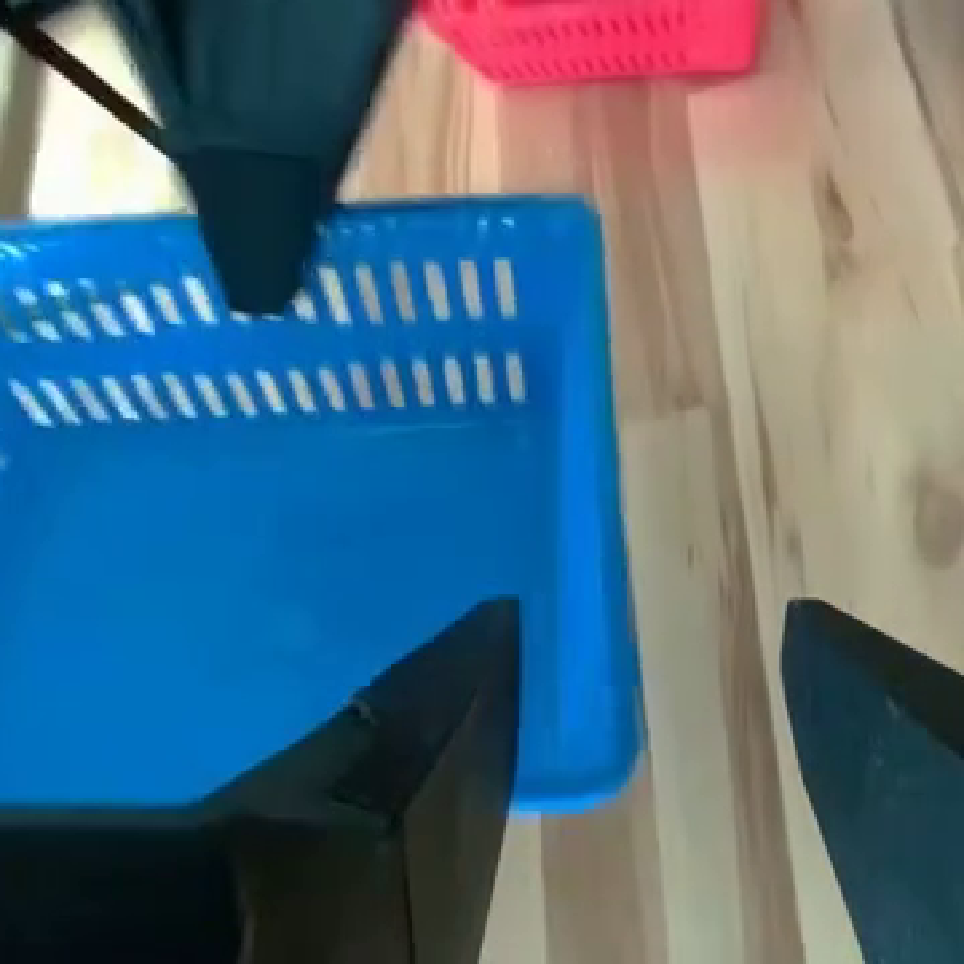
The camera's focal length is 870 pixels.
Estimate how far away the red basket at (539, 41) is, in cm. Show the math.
Real size ≈ 13.3 cm
Opposite edges: (448, 41), (756, 41)
Size in the image = 756 − 448 = 308 px
Distance = focal length × real size ÷ size in the image = 870 × 13.3 ÷ 308 = 37.6 cm
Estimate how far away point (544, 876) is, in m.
0.31
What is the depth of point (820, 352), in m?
0.33
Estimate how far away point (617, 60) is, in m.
0.38
